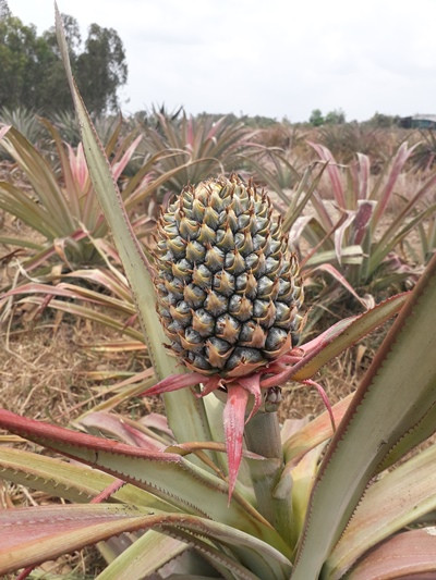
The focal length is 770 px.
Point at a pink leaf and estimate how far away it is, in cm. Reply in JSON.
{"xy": [234, 430], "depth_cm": 57.7}
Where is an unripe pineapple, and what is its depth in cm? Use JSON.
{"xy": [226, 278], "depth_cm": 60.9}
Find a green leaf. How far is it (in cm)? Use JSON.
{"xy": [134, 268], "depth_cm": 71.5}
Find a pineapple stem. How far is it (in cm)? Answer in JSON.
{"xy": [269, 471], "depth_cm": 66.9}
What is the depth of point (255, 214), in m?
0.629
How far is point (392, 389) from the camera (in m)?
0.516
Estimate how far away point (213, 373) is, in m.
0.627
